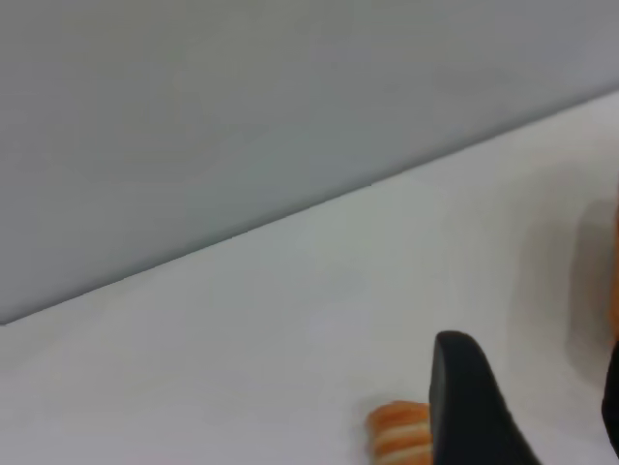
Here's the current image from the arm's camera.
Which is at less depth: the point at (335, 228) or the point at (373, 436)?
The point at (373, 436)
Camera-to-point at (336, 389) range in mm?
515 mm
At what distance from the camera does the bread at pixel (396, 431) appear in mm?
458 mm
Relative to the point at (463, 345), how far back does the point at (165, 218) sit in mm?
454 mm
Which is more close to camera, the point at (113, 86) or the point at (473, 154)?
The point at (113, 86)
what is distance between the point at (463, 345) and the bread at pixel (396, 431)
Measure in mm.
366 mm
